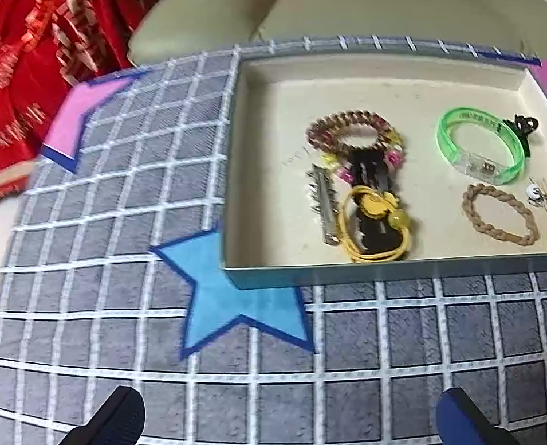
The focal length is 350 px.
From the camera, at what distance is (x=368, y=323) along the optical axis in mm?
204

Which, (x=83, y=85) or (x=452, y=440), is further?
(x=83, y=85)

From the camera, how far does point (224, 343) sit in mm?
209

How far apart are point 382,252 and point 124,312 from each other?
7.18 inches

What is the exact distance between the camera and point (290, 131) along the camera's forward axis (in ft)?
0.945

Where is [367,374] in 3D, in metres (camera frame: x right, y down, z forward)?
(0.055, 0.088, 0.187)

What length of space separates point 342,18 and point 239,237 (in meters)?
0.552

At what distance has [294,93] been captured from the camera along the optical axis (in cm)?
31.4

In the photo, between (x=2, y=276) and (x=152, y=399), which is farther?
(x=2, y=276)

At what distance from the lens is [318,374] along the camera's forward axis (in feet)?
0.629

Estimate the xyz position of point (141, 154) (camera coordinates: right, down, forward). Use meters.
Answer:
(-0.120, -0.066, 0.307)

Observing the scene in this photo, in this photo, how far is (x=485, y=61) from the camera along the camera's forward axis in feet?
0.918

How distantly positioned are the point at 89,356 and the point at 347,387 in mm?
180

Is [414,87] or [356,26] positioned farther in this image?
[356,26]

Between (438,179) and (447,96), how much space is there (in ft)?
0.364

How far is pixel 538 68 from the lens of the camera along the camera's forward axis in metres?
0.325

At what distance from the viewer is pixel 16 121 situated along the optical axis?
0.813 metres

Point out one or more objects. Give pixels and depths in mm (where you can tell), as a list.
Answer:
- green bangle [480, 146]
- braided brown bracelet [500, 214]
- shallow cream tray [401, 266]: 193 mm
